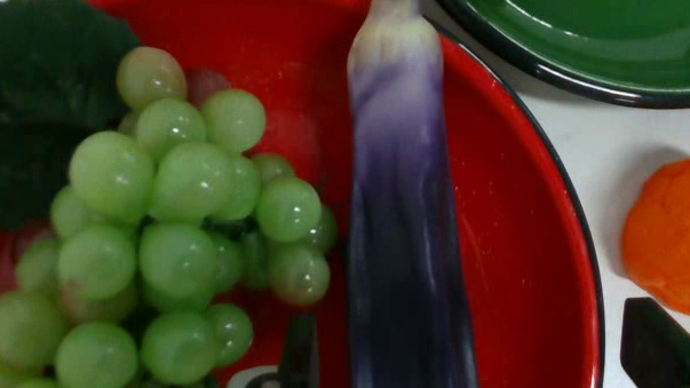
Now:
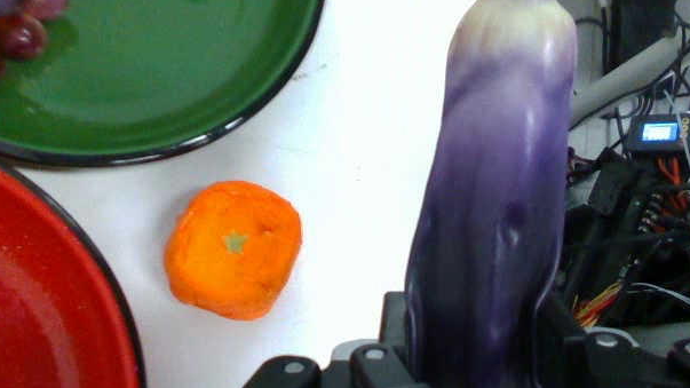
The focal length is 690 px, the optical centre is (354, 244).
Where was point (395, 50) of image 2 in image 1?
out of view
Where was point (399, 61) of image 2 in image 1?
out of view
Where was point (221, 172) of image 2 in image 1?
out of view
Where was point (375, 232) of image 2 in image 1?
out of view
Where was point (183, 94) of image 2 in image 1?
[685, 36]
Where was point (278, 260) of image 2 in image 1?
out of view
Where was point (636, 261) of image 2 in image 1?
out of view
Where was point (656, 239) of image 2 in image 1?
out of view
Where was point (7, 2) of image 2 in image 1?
out of view
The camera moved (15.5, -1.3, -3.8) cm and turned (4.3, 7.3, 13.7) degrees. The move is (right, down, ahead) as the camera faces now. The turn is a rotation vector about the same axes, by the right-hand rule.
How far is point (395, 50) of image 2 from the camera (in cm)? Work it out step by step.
In image 1: out of view, so can't triangulate
Estimated depth: about 37.7 cm
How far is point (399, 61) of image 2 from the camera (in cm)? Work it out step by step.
In image 1: out of view, so can't triangulate
Estimated depth: about 37.7 cm
